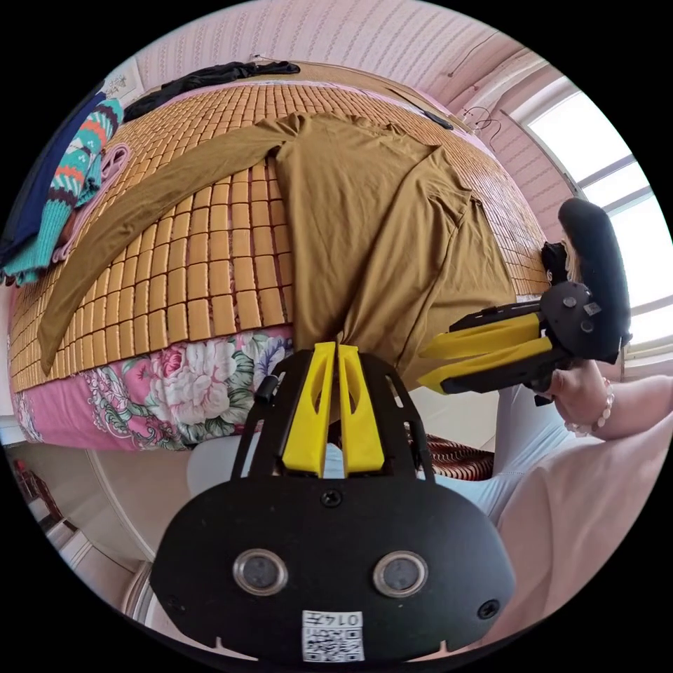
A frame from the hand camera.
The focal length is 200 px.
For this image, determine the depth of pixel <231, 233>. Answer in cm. The camera is 19.0 cm from pixel <231, 233>.
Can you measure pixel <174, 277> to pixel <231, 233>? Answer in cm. 8.2 cm or so.
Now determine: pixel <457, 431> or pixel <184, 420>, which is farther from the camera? My answer is pixel <457, 431>.
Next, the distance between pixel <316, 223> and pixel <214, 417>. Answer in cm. Just about 25.2 cm.
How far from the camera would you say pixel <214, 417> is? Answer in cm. Pixel <214, 417> sits about 17.7 cm away.
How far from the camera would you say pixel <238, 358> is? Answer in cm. About 18.1 cm.
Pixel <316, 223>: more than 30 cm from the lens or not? No.
